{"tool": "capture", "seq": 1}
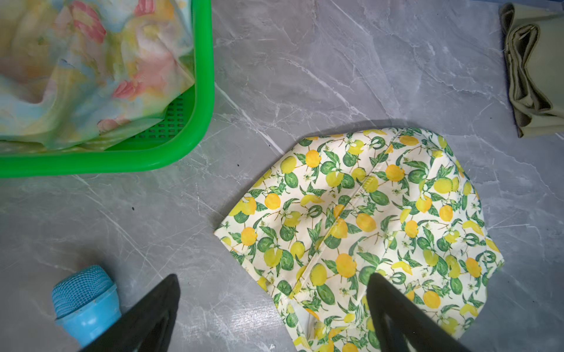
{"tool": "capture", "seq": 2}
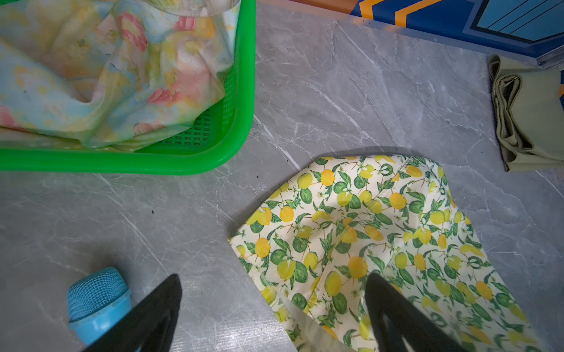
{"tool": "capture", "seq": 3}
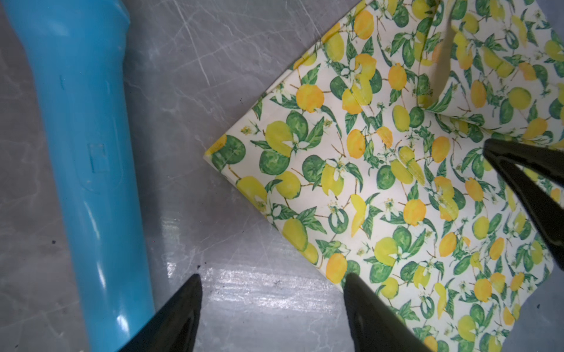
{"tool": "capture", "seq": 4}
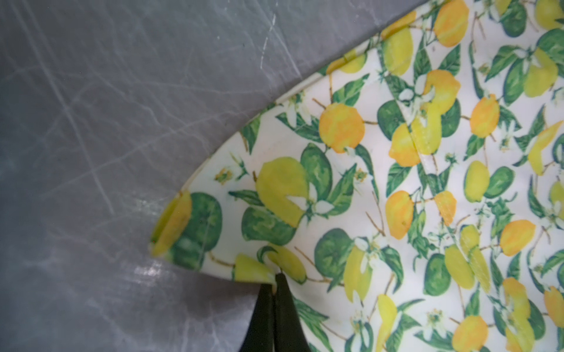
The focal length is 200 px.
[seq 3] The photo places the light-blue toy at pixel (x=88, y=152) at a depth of 9.7cm.
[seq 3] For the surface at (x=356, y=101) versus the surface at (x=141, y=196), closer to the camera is the surface at (x=141, y=196).
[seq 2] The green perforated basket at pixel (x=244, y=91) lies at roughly 19.6cm from the camera.
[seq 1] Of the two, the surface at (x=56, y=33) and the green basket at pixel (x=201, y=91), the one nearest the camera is the green basket at pixel (x=201, y=91).
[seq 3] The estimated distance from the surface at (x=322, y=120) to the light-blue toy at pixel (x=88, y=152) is 14.8cm.
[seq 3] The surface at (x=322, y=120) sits 16.0cm from the camera.
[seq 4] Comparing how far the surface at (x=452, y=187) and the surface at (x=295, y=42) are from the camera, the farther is the surface at (x=452, y=187).
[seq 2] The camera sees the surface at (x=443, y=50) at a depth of 41.8cm.
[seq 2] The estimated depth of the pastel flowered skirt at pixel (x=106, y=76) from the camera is 18.8cm.
